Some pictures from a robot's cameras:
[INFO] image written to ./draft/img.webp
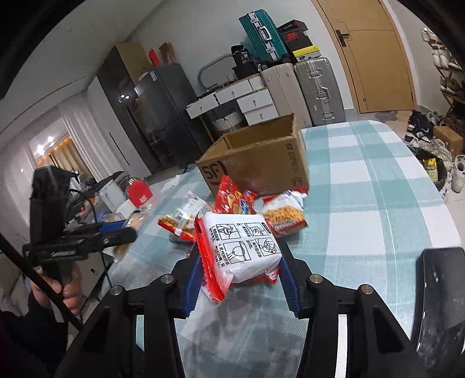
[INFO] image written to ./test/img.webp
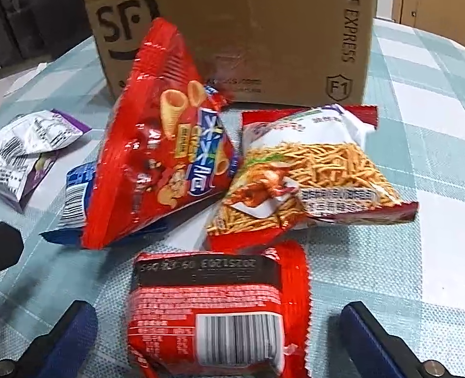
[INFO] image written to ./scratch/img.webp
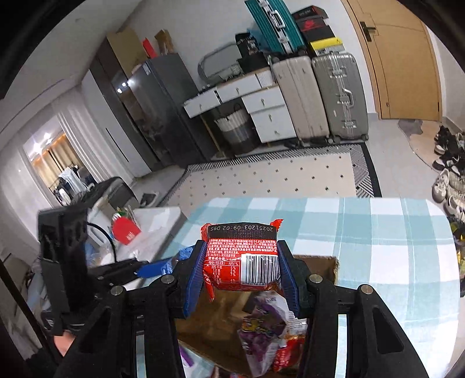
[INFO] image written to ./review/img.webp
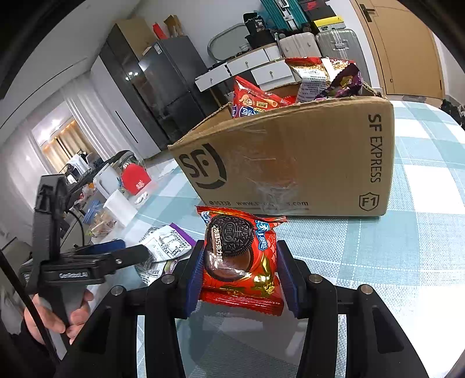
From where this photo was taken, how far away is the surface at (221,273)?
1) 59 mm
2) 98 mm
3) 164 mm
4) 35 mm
2)
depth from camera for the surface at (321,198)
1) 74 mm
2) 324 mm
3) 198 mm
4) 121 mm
4)
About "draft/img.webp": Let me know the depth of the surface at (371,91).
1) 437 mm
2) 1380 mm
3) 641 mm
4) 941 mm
2)
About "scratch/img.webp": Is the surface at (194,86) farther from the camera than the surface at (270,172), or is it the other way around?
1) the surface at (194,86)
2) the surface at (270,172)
1)
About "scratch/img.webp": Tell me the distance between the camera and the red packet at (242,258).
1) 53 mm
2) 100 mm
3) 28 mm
2)
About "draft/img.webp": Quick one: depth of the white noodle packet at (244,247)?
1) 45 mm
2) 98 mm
2)
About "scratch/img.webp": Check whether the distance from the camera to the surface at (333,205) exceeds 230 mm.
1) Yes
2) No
1)
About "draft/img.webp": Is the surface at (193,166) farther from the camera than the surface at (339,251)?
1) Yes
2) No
1)
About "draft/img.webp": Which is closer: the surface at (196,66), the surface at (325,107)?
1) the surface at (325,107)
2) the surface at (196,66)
1)
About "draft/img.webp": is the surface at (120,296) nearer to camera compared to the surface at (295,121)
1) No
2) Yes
2)
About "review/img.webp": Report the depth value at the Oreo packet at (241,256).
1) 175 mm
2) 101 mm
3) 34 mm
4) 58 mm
2)
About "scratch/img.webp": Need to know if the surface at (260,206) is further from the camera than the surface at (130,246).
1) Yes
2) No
2)
